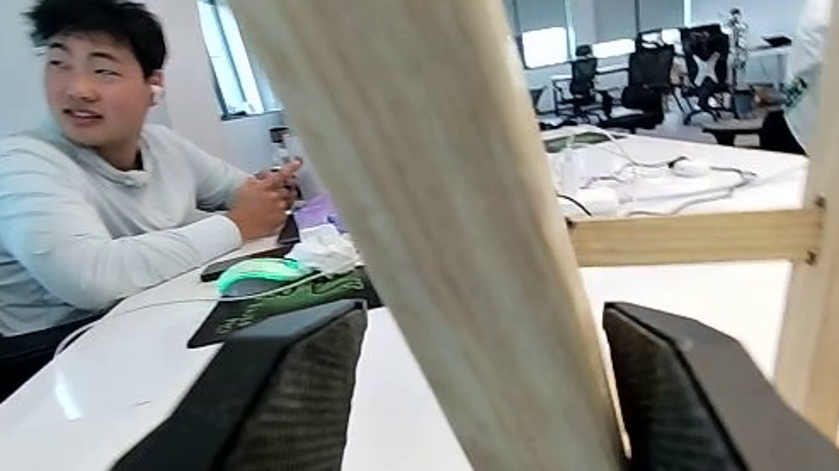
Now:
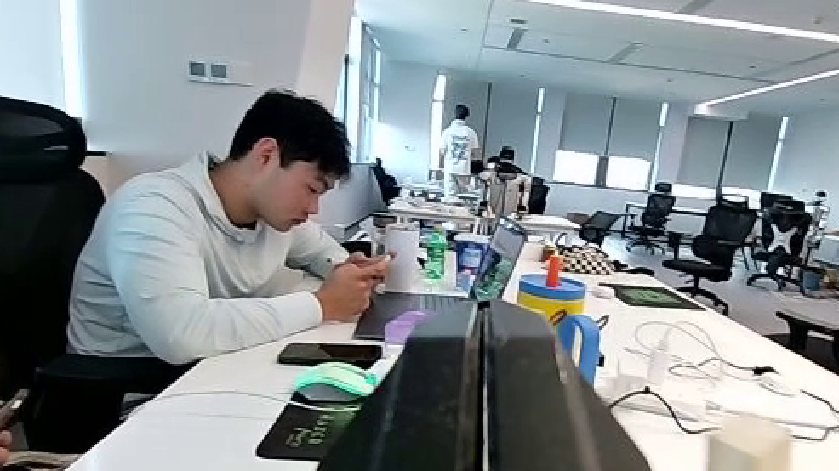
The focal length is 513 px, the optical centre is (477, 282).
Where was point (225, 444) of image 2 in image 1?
[156, 345]
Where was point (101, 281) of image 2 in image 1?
[1, 260]
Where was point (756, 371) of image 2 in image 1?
[669, 164]
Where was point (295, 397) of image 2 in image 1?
[222, 298]
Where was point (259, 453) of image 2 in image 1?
[190, 345]
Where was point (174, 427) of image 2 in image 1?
[101, 349]
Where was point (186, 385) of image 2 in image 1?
[109, 318]
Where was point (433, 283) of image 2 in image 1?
hidden
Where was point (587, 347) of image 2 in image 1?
hidden
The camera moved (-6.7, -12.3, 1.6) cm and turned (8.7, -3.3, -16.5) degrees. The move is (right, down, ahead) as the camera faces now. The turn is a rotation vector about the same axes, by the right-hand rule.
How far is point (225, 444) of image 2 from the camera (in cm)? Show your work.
Match in image 1: (156, 345)
Lens distortion: small
With the camera's turn undone = (156, 345) rotated by (-8.7, 3.3, 16.5) degrees = (175, 332)
Disparity in y = 332 - 444 = -112 px
Pixels from centre = 332 - 282 = 50 px
Depth = (focal length · move down - pixels from centre · move ahead) / disparity = (513 · (-12.3) - 50 · 1.6) / (-112) = (-6309.9 - 80) / (-112) = -6389.9 / (-112) = 57.1 cm
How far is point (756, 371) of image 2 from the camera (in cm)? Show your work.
Match in image 1: (669, 164)
Lens distortion: small
With the camera's turn undone = (669, 164) rotated by (-8.7, 3.3, 16.5) degrees = (715, 305)
Disparity in y = 305 - 371 = -66 px
Pixels from centre = 305 - 282 = 23 px
Depth = (focal length · move down - pixels from centre · move ahead) / disparity = (513 · (-12.3) - 23 · 1.6) / (-66) = (-6309.9 - 36.8) / (-66) = -6346.7 / (-66) = 96.2 cm
